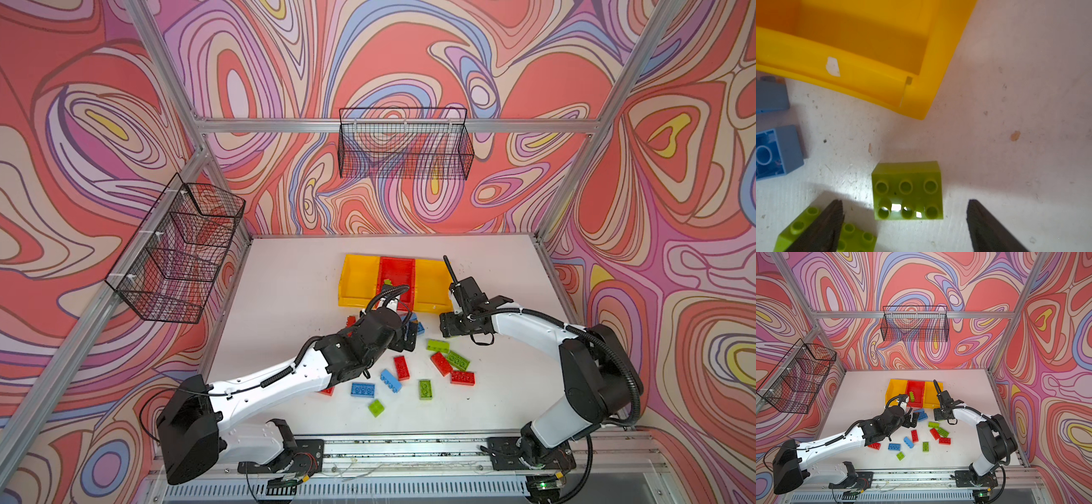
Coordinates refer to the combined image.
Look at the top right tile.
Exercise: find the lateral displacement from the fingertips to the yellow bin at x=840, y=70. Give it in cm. 3.2 centimeters left
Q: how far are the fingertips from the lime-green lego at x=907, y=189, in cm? around 1.8 centimeters
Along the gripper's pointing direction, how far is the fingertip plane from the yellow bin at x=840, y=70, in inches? around 1.1 inches
